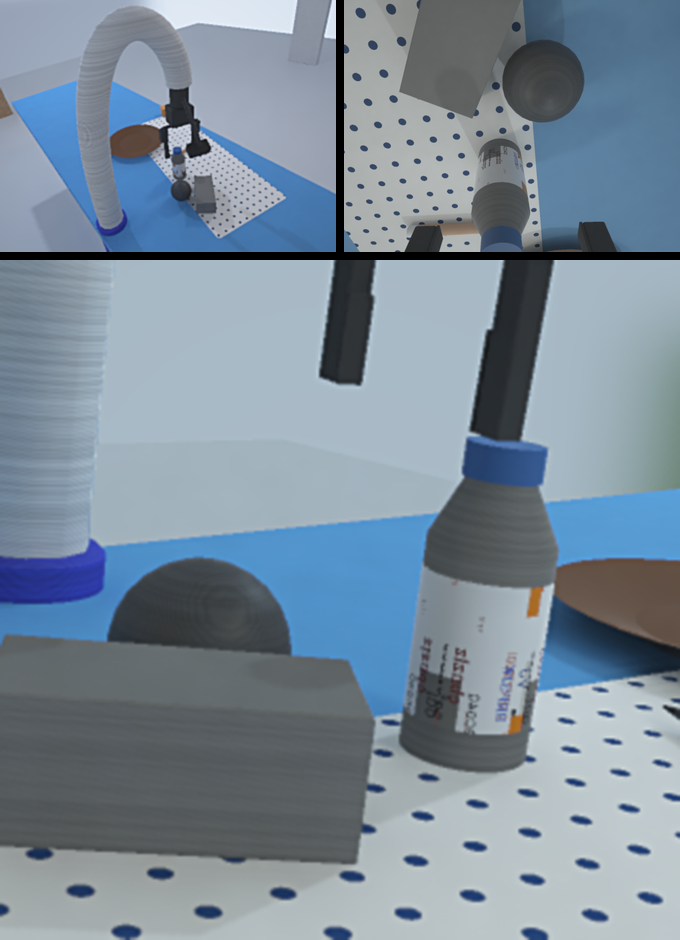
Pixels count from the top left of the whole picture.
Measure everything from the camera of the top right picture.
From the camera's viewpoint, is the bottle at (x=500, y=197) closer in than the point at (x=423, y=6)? No.
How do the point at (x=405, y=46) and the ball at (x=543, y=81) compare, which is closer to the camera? The ball at (x=543, y=81).
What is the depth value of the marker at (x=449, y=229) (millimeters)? 296 millimeters.
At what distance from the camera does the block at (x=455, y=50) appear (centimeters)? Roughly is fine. 16 centimeters.
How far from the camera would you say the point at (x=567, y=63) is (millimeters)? 159 millimeters.
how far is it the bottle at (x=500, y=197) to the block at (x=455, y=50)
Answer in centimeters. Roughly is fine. 11 centimeters.
